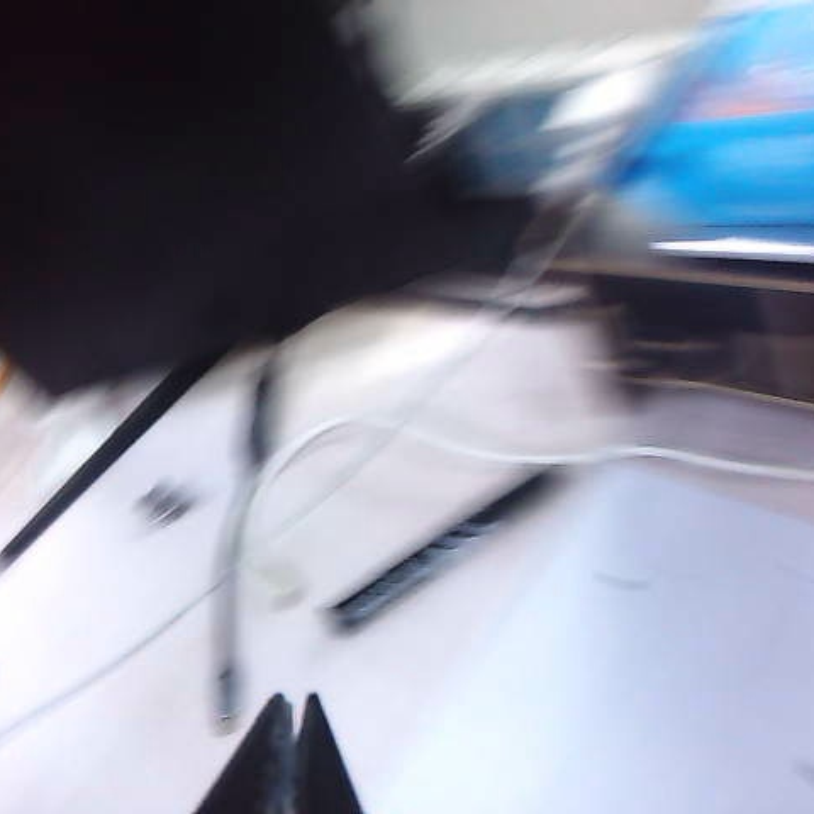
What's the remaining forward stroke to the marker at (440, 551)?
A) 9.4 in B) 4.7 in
A
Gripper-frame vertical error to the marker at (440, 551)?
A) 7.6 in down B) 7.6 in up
A
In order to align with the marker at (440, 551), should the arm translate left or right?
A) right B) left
A
